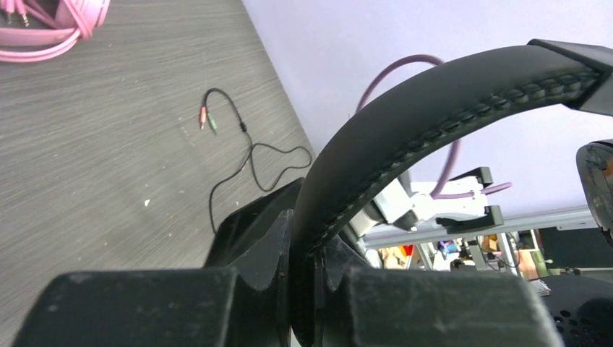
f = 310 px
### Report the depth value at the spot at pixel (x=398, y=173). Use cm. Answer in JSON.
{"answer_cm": 7.9}

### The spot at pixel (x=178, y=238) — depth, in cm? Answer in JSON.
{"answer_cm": 51.3}

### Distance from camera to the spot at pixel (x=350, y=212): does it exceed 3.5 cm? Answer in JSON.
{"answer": true}

